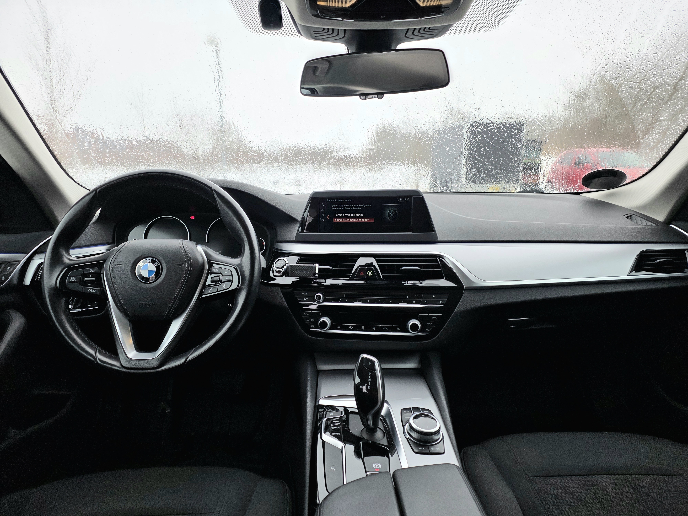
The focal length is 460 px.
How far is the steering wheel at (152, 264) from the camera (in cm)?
83.0
